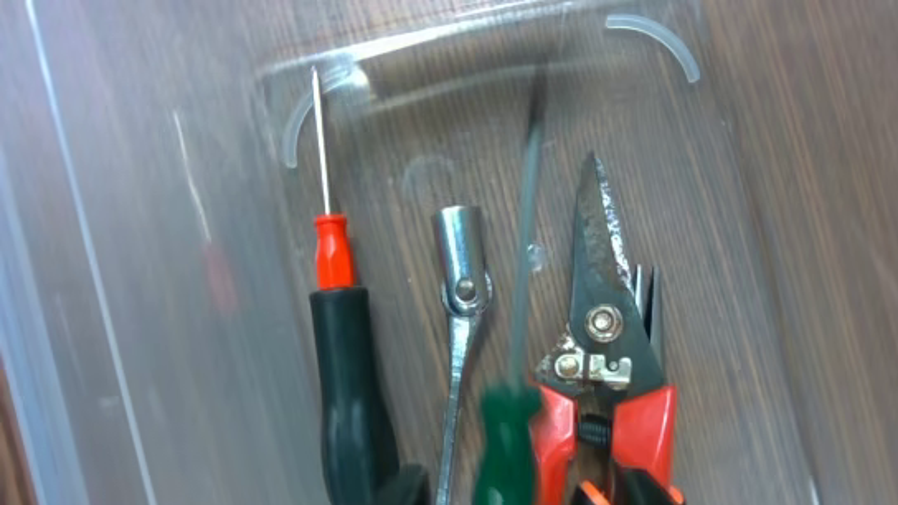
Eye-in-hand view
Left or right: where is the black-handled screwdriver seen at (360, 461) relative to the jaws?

left

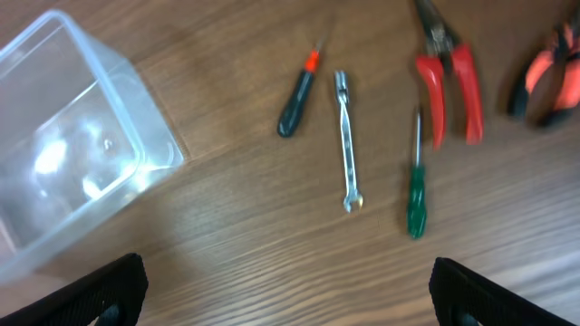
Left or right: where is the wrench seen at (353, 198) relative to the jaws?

right

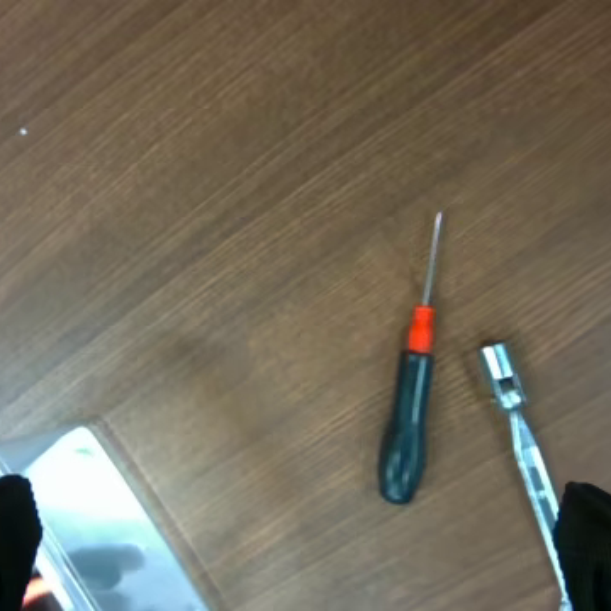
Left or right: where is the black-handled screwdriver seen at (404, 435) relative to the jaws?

right

